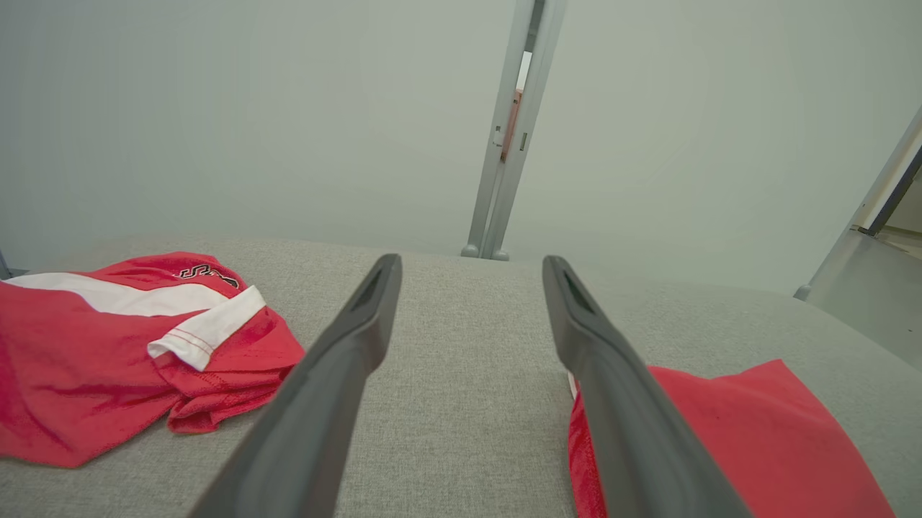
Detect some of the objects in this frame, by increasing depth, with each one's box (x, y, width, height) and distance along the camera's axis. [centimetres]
red cloth: [0, 253, 303, 214], 19.2 cm
red cloth: [569, 360, 325, 158], 20.4 cm

